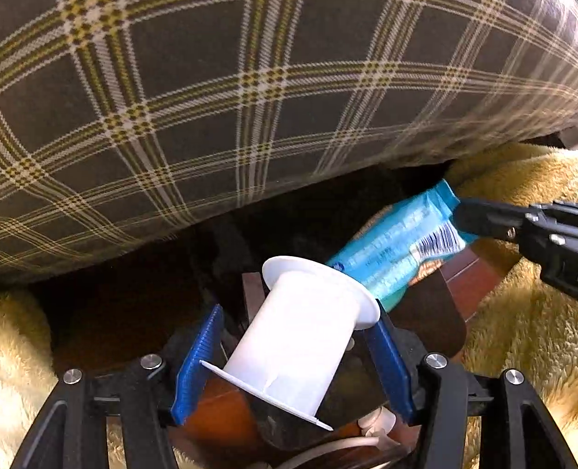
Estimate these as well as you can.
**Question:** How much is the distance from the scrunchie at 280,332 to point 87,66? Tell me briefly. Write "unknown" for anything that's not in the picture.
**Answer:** unknown

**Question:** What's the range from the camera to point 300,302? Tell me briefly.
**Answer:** It's roughly 9.1 cm from the lens.

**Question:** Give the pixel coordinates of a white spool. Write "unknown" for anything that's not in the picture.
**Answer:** 299,339

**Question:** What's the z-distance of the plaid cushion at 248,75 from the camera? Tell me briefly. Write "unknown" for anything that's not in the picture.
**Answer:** Roughly 6.9 cm from the viewpoint.

